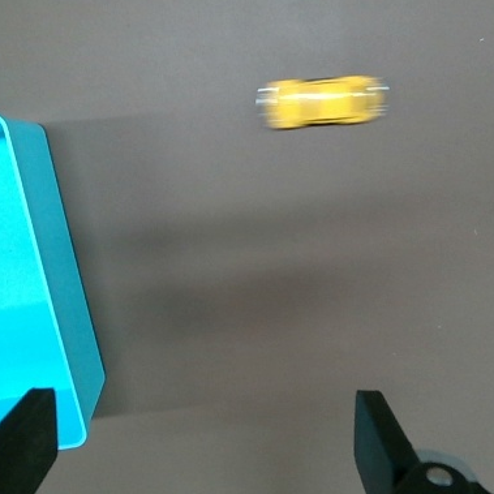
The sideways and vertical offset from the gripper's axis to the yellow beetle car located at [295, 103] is 66 mm right and 137 mm up.
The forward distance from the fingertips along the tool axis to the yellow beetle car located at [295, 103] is 366 mm.
